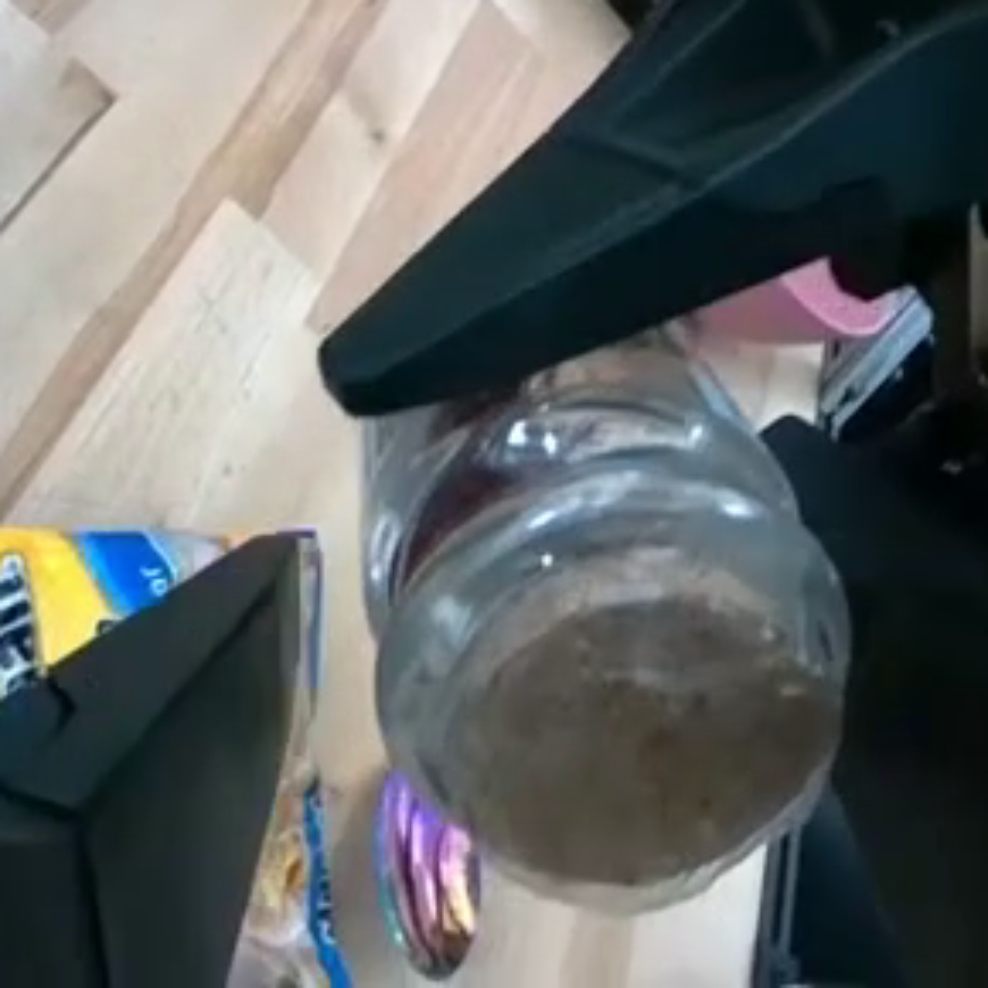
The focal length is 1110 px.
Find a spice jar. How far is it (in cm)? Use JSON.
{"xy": [601, 591], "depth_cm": 7.9}
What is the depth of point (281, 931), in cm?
26.2
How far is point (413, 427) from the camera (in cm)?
10.3
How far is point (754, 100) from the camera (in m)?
0.109
